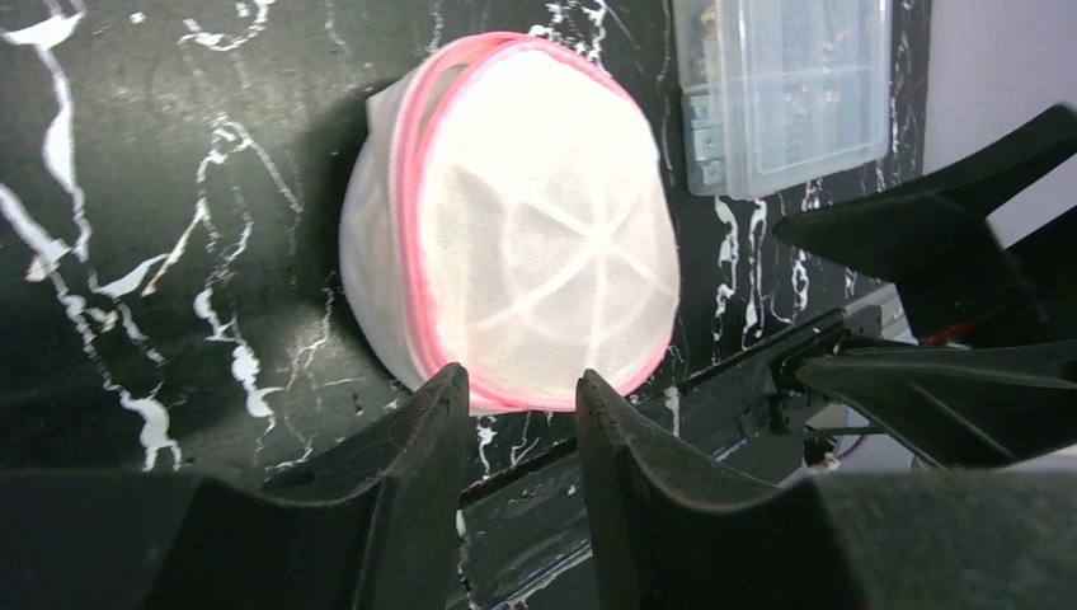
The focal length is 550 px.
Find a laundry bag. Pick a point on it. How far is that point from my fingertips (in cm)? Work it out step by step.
Where the fingertips would meet: at (519, 375), depth ≈ 14.9 cm
Laundry bag: at (509, 273), depth ≈ 20.5 cm
Forward = object depth - fingertip depth = 20.5 - 14.9 = 5.6 cm
Right of the fingertips ≈ -0.5 cm
Down from the fingertips ≈ -3.1 cm
Total distance = sqrt(forward^2 + right^2 + down^2) = sqrt(5.6^2 + (-0.5)^2 + (-3.1)^2) = 6.4 cm
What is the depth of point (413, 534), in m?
0.080
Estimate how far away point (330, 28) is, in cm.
20.5
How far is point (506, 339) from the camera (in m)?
0.212
